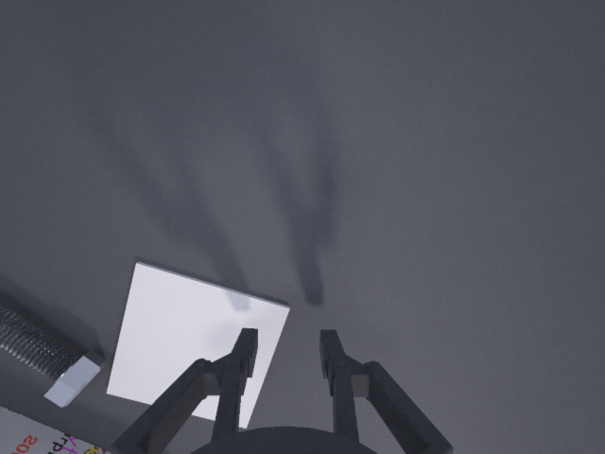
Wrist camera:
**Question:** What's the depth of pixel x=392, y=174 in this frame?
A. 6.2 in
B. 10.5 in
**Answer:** A

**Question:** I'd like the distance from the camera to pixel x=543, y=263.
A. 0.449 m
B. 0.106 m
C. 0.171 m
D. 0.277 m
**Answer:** C

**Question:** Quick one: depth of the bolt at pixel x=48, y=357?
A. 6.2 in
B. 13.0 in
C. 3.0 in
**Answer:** A

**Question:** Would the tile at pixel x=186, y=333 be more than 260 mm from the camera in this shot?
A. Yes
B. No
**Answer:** B

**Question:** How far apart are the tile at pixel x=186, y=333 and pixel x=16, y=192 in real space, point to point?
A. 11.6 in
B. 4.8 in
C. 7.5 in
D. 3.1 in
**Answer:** B

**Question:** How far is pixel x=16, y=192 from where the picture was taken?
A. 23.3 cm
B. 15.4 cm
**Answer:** B

